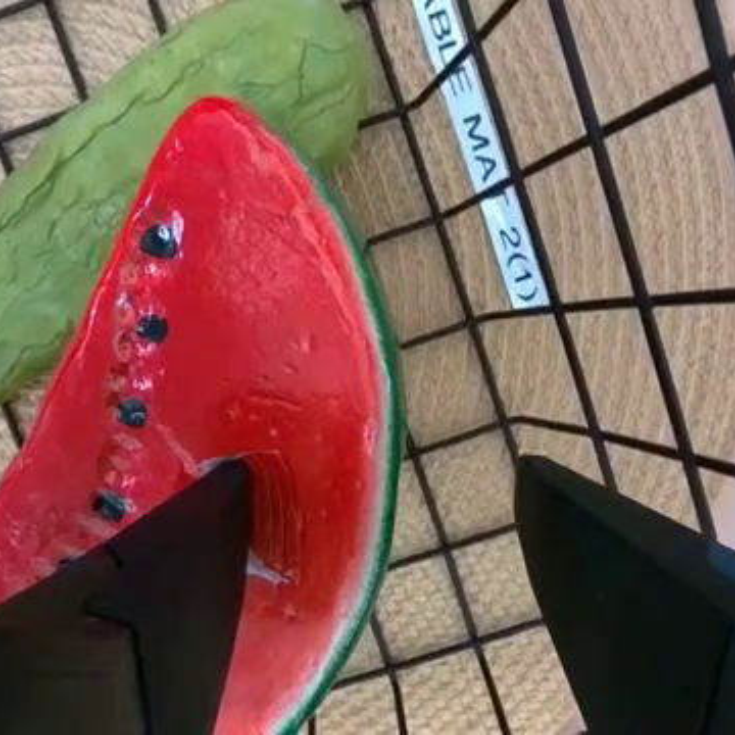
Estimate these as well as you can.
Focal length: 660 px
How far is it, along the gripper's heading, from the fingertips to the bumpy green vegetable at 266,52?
Approximately 1.8 inches.

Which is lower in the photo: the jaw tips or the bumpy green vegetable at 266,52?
The jaw tips.

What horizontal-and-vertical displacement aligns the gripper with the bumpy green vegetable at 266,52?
Left 0.8 inches, up 2.8 inches.

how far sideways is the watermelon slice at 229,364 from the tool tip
Left 1.0 inches.

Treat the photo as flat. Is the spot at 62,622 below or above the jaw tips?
Below.

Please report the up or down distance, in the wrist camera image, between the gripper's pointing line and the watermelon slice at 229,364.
Up 0.8 inches.

